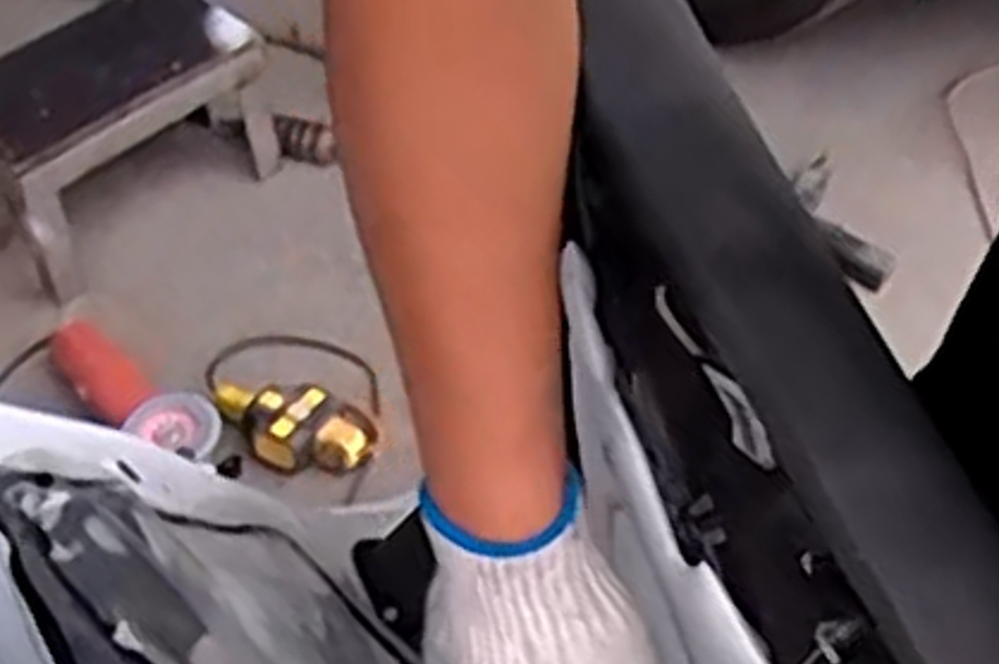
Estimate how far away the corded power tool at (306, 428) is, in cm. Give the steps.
Opposite edges: (225, 420), (377, 424)
Physical size parallel to the image plane ≈ 15.8 cm
Size in the image = sqrt((377 - 225)^2 + (424 - 420)^2) = 152 px
Focal length ≈ 1400 px
Depth = focal length * physical size / size in the image = 1400 * 15.8 / 152 = 145.5 cm
